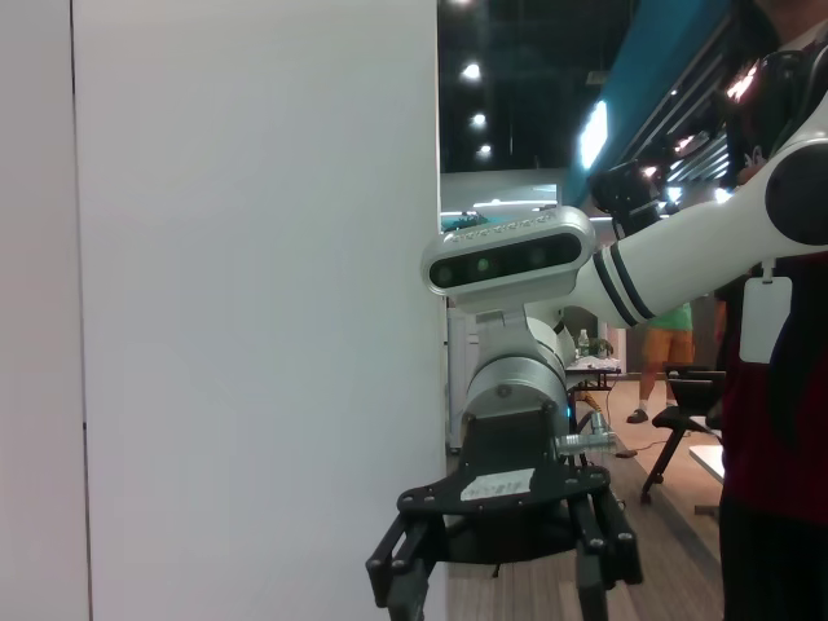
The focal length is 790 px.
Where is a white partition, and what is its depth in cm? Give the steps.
Location: (259, 312)
Edges: (84, 314), (441, 304)
Size in pixels = √((441 - 84)² + (314 - 304)²) = 357 px
Real size ≈ 38.4 cm
Distance = focal length × real size / size in pixels = 790 × 38.4 / 357 = 85.0 cm
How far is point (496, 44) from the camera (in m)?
5.016
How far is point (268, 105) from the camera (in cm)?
79.2
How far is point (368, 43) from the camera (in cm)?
76.9
